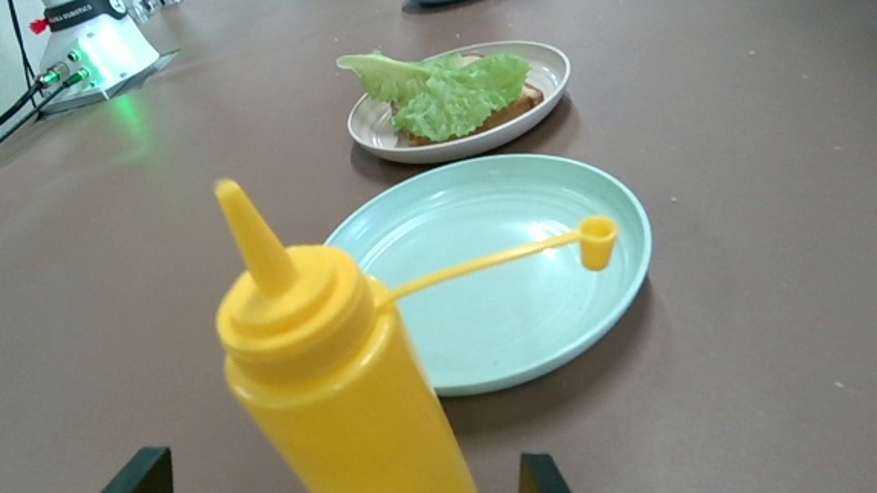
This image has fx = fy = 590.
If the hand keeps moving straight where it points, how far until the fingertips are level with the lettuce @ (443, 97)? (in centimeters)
The gripper's remaining advance to be level with the lettuce @ (443, 97) is 33.4 cm.
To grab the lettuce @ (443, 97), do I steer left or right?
With respect to the fingers, the lettuce @ (443, 97) is located on the right.
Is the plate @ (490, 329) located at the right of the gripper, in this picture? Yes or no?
Yes
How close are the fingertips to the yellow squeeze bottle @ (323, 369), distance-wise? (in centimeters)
Straight-line range from the fingertips to the yellow squeeze bottle @ (323, 369): 4.4 cm.
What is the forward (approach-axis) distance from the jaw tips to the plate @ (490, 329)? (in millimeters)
Moving straight along its axis, the tool tip reaches the level of the plate @ (490, 329) after 151 mm.
